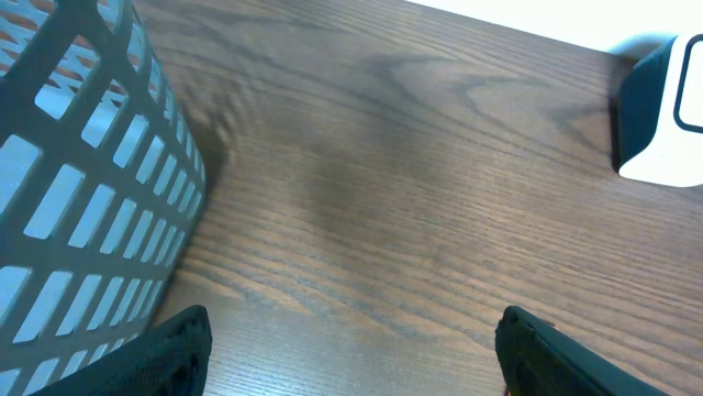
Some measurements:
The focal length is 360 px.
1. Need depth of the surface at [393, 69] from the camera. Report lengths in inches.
It's 14.8 in away.
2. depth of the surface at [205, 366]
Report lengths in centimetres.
I'd say 9.4 cm.
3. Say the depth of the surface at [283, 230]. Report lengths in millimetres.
It's roughly 316 mm from the lens.
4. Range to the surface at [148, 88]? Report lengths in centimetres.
Estimated at 15.7 cm.
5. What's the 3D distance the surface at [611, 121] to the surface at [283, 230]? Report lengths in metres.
I get 0.365 m.
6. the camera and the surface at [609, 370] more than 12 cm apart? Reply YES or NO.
NO
